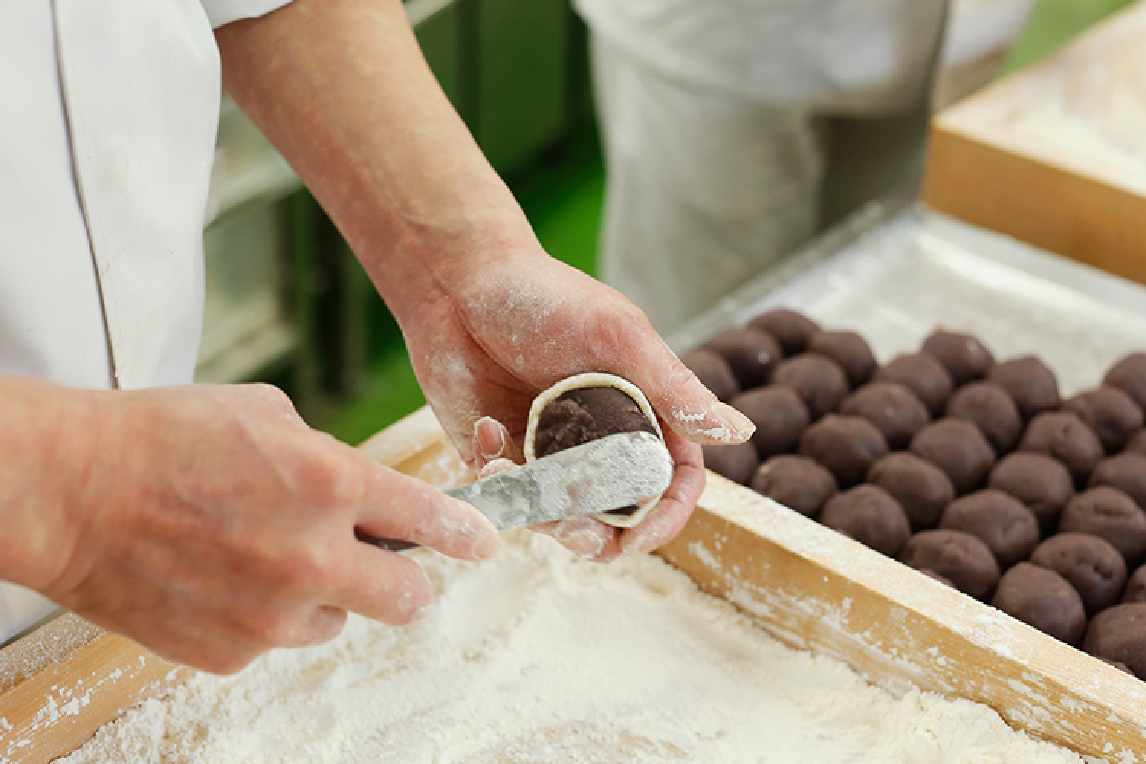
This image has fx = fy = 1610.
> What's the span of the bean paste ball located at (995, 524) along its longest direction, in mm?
38
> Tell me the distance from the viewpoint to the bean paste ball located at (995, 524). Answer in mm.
642
